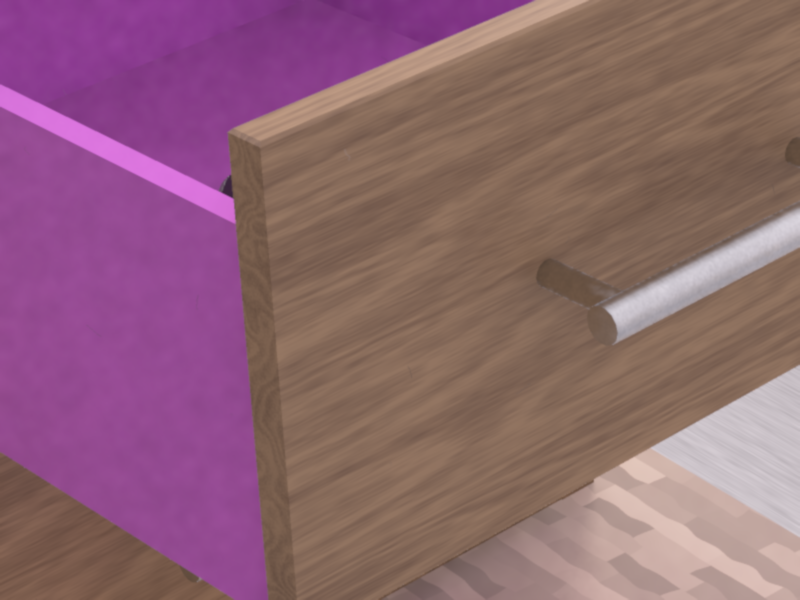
What's the distance between pixel (205,30) and pixel (664,465)? Use mm. Use a full sentence.
From pixel (205,30) to pixel (664,465) it is 248 mm.

How far does the camera sit from pixel (402,87)? Use mm. Use a full sentence.
From the look of it, pixel (402,87) is 732 mm from the camera.

Guess how far pixel (205,30) is from the lens. Use mm. Use a full sentence.
From where the picture was taken, pixel (205,30) is about 1101 mm away.

For pixel (392,550) and pixel (664,465), whose distance to the camera is larger? Use a full sentence.
Of pixel (392,550) and pixel (664,465), the more distant from the viewpoint is pixel (664,465).

